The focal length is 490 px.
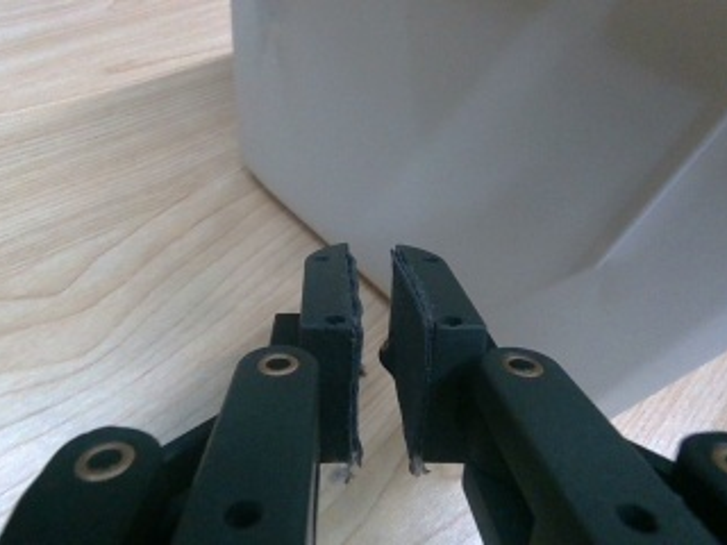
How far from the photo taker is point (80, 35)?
0.239m

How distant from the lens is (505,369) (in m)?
0.073

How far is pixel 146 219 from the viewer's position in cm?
17.4

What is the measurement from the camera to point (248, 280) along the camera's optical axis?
0.165m

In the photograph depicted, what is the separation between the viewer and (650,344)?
4.20 inches

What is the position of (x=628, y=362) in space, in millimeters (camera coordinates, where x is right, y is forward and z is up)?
(58, 113, -20)

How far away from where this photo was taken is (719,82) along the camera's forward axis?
75 mm

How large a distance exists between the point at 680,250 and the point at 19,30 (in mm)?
294

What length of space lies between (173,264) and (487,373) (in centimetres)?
12.4

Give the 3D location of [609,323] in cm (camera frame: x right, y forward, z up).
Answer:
(5.3, 11.1, -1.1)

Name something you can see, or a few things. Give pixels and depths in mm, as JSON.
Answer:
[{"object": "white wall", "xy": [525, 146], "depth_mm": 103}]

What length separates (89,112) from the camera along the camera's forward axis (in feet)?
0.671

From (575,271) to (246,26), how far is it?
0.380 feet

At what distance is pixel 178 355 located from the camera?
14.4 centimetres

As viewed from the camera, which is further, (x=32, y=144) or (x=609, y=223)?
(x=32, y=144)

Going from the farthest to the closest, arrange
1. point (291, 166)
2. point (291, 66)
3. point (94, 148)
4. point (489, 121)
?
point (94, 148)
point (291, 166)
point (291, 66)
point (489, 121)

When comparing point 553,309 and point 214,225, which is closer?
point 553,309
